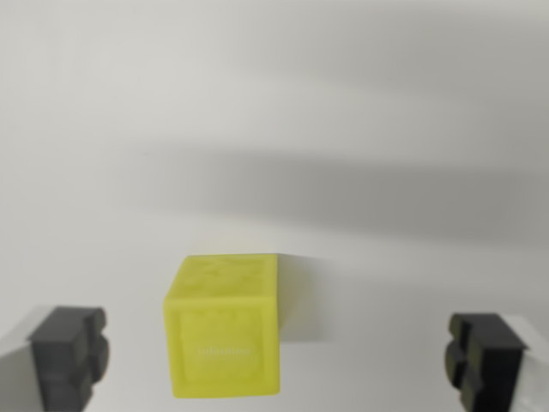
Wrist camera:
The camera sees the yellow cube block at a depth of 0.212 metres.
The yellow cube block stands 0.051 metres high.
